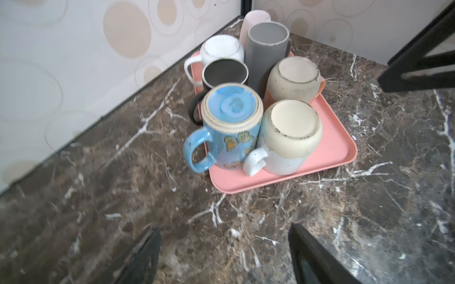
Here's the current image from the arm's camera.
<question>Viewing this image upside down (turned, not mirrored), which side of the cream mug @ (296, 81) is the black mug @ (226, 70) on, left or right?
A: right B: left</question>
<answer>A</answer>
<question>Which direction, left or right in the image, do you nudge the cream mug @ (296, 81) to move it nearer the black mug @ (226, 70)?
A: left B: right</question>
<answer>A</answer>
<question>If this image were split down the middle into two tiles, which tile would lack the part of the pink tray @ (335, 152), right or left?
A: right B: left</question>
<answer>B</answer>
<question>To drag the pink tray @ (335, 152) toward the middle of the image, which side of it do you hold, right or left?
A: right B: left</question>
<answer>B</answer>
